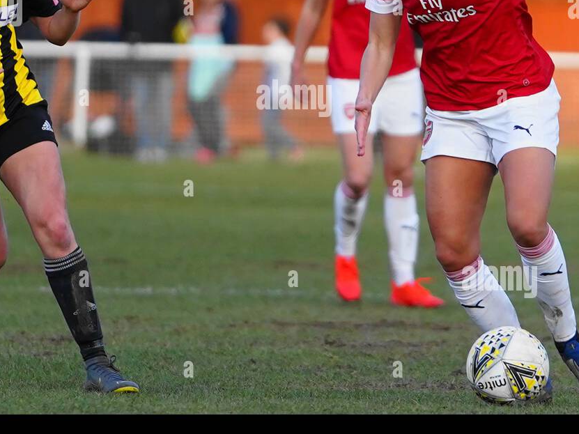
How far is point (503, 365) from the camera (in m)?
5.531
